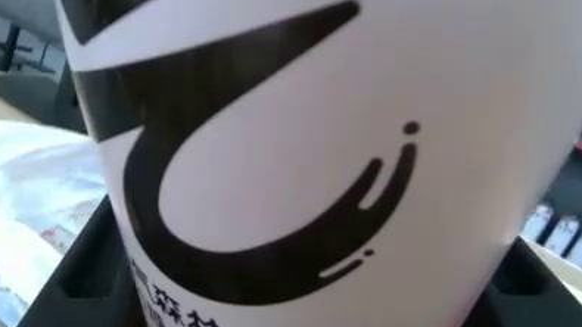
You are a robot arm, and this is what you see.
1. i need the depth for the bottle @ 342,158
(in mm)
~52 millimeters
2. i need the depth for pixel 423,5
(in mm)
~45 millimeters
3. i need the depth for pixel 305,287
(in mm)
~61 millimeters
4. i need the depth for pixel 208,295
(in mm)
~64 millimeters
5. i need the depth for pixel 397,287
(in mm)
~63 millimeters
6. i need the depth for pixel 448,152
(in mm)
~53 millimeters
